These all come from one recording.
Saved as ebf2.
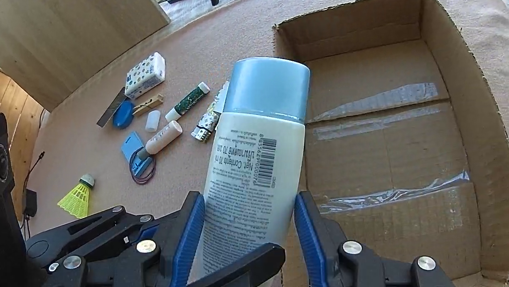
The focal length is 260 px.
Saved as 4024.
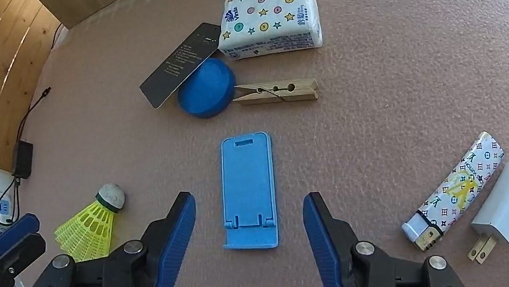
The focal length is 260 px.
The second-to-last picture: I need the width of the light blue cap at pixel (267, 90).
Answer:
Close to 1.5 inches.
